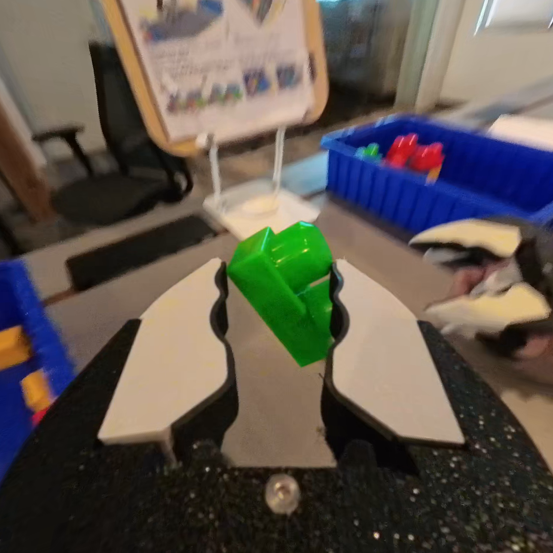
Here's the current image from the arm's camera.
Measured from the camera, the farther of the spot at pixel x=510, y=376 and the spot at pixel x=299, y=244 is the spot at pixel x=510, y=376.
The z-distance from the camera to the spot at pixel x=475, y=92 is 363.2 cm.
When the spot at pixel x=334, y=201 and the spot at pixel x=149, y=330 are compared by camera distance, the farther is the spot at pixel x=334, y=201.
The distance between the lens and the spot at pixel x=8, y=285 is 36.6 cm.
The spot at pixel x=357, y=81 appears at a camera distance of 388.0 cm.
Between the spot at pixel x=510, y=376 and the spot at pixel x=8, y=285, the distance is 59.0 cm.
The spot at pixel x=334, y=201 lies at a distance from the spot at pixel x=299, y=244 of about 55.5 cm.
